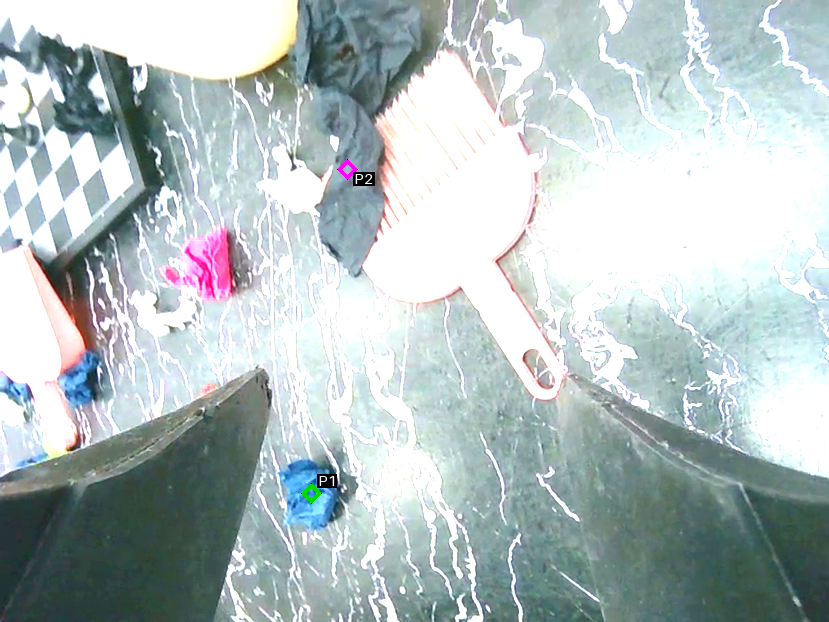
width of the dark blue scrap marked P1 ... 4.0 centimetres.
